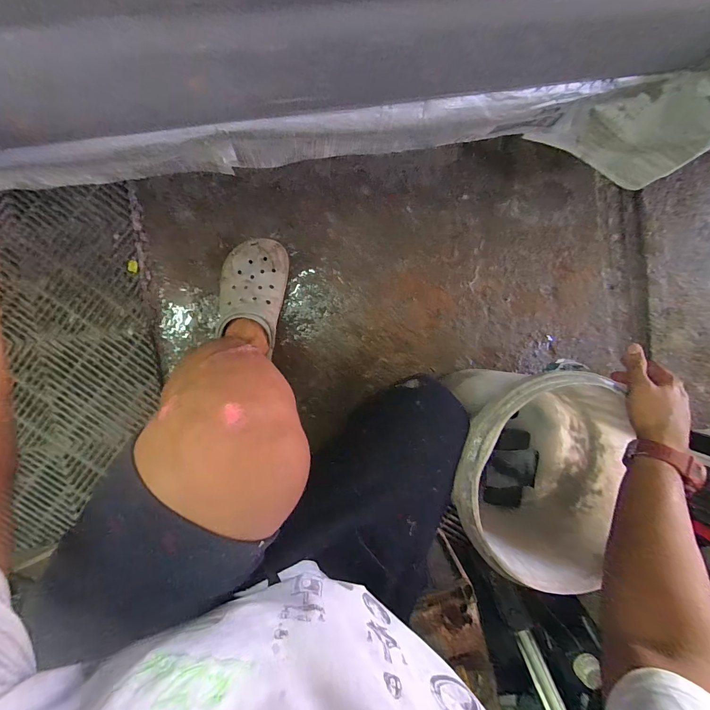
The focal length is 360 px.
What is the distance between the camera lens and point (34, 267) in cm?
66.0

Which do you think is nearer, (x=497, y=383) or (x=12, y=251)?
(x=497, y=383)

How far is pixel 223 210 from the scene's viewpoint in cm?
70.1

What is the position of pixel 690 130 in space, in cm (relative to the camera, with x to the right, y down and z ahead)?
(42.6, -28.5, 45.7)

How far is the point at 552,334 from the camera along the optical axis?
2.479ft

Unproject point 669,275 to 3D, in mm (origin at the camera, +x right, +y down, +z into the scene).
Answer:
(652, -165, 745)

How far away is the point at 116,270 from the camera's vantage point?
0.671 metres

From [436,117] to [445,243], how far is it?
11.12 inches

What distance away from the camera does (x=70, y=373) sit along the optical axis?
26.86 inches

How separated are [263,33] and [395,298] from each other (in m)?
0.481

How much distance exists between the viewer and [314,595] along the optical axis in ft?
1.003

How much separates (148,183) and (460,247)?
0.607 metres

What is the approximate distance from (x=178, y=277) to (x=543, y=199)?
74.6 centimetres

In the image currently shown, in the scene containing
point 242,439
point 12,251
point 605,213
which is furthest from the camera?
point 605,213

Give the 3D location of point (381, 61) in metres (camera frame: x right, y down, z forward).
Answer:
(0.027, -0.293, 0.359)

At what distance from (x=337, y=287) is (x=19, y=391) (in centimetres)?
63.0

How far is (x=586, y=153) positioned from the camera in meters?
0.567

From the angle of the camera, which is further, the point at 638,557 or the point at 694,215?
the point at 694,215

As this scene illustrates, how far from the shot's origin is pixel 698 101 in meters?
0.435

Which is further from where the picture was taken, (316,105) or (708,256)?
(708,256)

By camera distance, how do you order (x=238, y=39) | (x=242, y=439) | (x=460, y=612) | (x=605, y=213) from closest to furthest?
(x=242, y=439) < (x=238, y=39) < (x=460, y=612) < (x=605, y=213)

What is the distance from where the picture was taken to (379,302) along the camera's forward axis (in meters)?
0.728

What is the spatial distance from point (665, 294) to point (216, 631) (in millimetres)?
921
